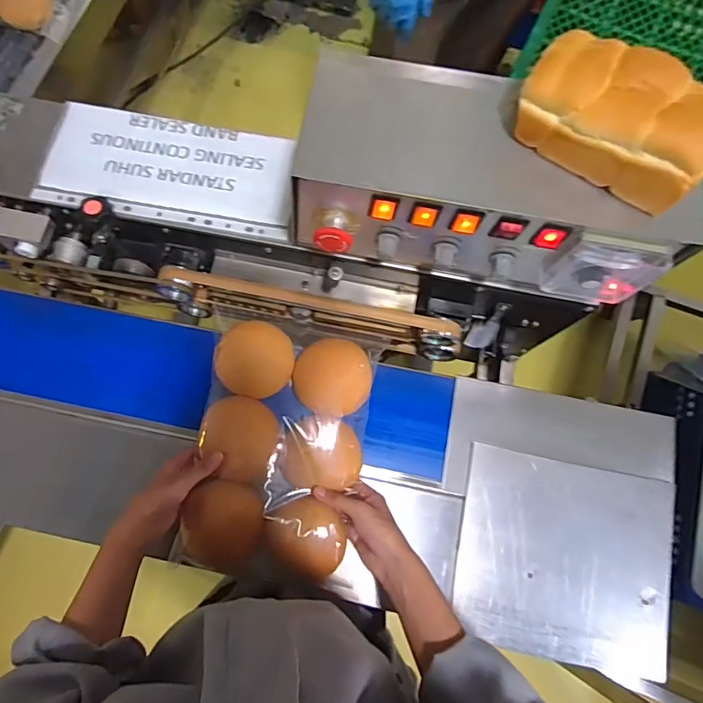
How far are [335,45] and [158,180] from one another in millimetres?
1575

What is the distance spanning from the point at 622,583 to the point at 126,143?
80.2cm

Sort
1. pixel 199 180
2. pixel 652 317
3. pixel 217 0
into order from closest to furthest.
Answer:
1. pixel 199 180
2. pixel 652 317
3. pixel 217 0

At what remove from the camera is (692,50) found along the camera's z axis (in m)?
1.014

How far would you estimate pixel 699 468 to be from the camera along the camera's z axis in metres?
1.242

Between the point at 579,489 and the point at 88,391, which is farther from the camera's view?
the point at 88,391

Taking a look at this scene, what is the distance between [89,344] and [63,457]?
202 mm

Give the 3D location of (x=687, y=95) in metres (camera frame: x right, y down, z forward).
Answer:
(0.249, -0.193, 0.398)

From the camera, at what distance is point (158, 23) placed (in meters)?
1.684

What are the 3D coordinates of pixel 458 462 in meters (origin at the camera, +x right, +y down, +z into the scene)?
(0.130, 0.142, 0.624)

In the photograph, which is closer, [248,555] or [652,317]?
[248,555]

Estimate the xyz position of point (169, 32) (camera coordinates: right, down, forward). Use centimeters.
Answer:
(-67.6, -116.0, 170.6)

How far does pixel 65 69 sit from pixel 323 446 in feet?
3.118

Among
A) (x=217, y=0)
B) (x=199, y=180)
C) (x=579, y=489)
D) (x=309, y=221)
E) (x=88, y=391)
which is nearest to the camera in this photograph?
(x=309, y=221)

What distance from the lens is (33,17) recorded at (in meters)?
0.878

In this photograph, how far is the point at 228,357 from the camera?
587 millimetres

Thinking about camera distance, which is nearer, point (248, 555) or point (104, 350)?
point (248, 555)

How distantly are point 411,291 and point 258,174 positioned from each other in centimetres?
23.1

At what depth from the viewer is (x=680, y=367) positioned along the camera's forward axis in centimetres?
137.3

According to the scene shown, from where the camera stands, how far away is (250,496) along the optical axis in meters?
0.573

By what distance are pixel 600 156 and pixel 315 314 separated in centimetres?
32.1

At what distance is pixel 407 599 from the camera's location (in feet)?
1.571

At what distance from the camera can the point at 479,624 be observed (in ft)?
1.873
